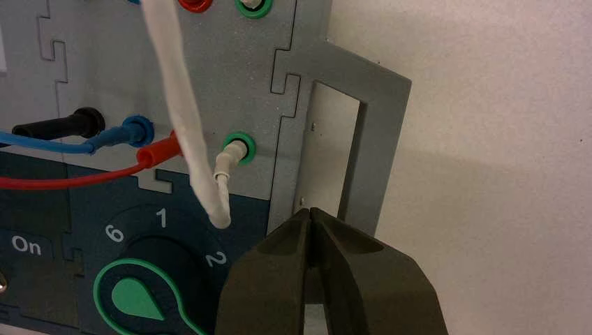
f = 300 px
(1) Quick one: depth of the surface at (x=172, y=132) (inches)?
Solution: 4.9 in
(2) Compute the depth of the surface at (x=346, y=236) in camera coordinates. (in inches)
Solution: 4.0 in
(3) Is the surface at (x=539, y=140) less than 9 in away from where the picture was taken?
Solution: yep
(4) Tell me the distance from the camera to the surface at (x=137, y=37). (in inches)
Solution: 4.7 in
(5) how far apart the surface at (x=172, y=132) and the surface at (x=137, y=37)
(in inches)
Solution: 1.6 in
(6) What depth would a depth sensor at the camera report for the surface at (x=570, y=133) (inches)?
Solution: 5.8 in
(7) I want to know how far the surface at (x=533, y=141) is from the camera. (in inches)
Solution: 5.9 in
